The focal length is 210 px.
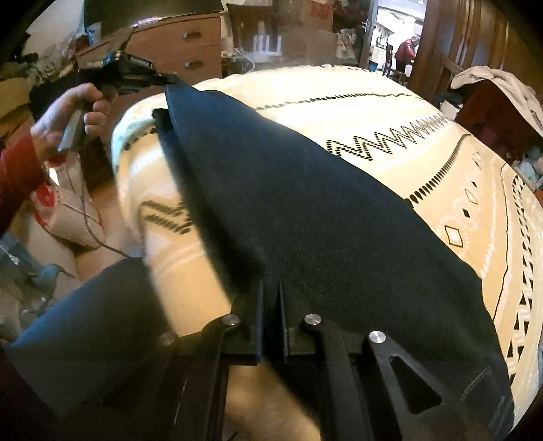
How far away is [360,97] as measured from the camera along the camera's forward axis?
491 mm

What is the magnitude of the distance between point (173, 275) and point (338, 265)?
137 mm

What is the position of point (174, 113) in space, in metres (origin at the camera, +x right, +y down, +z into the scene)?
(-0.139, -0.161, 0.247)

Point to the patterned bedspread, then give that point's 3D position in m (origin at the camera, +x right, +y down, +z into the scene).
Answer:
[390, 112], at (0.340, -0.321, 0.461)

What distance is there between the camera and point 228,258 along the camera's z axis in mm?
164

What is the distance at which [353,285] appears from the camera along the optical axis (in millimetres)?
150

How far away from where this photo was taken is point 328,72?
0.627m

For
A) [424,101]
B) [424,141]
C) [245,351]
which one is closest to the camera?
[245,351]

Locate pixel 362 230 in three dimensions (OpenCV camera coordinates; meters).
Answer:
(0.084, 0.004, 0.181)

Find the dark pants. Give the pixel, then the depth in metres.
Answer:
[305, 210], 0.188 metres

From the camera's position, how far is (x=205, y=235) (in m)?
0.180

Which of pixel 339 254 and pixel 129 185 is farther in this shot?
pixel 129 185

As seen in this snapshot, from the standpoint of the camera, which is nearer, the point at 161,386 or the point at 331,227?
the point at 161,386

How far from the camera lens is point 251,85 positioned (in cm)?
45.3

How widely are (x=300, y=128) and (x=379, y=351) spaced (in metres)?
0.346

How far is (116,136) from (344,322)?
18.58 inches

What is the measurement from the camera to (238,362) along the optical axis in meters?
0.066

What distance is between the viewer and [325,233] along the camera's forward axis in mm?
176

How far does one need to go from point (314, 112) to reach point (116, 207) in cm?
113.7
